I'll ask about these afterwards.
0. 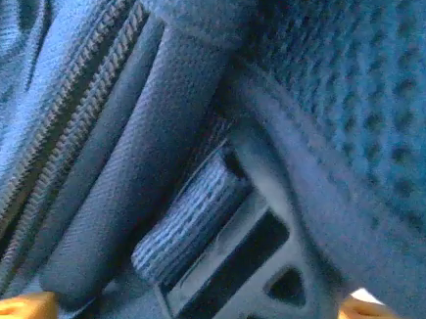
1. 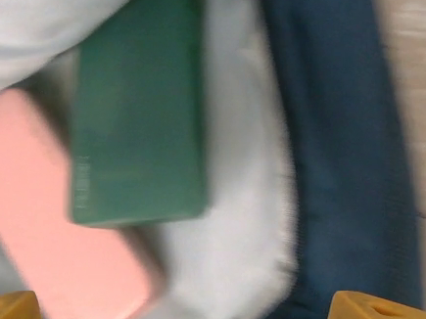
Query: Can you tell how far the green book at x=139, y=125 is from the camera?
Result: 19.2 centimeters.
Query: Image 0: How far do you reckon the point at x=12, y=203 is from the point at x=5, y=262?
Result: 1.5 centimeters.
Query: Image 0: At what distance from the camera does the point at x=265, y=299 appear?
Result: 6.2 centimeters.
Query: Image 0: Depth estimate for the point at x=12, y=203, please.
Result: 7.4 centimeters.
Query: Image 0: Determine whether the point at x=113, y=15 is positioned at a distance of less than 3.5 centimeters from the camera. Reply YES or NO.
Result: NO.
